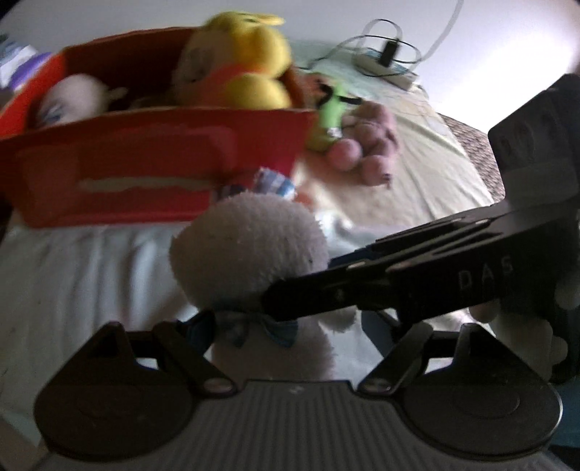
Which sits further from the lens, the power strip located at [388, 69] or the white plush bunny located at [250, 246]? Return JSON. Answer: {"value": "power strip"}
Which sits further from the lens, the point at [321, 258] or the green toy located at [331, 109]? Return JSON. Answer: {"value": "green toy located at [331, 109]"}
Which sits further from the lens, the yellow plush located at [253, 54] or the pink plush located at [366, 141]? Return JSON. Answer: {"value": "pink plush"}
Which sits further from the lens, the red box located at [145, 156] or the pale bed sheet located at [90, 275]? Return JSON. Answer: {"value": "pale bed sheet"}
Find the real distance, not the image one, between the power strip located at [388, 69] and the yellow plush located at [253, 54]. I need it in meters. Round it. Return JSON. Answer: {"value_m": 0.50}
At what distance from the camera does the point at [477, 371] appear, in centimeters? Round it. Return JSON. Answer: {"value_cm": 6}
